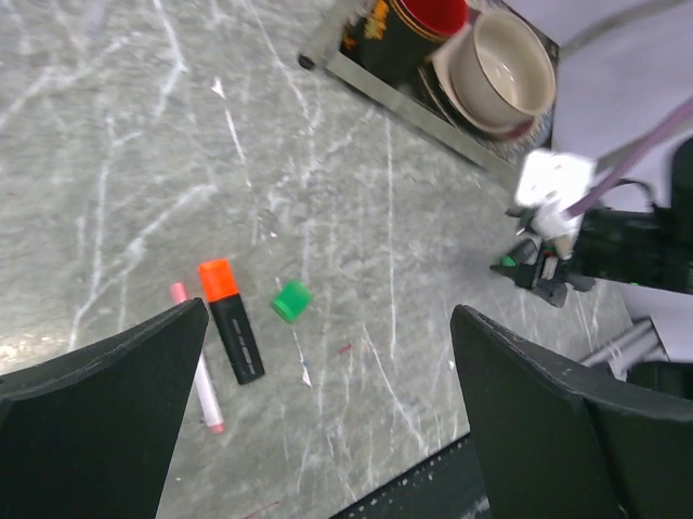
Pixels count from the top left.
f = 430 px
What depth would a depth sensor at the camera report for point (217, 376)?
That's 0.345 m.
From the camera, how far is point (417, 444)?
Estimated at 0.422 m.
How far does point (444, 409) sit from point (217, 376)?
About 0.245 m.
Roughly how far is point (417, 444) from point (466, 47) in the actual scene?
About 0.461 m, straight-line.
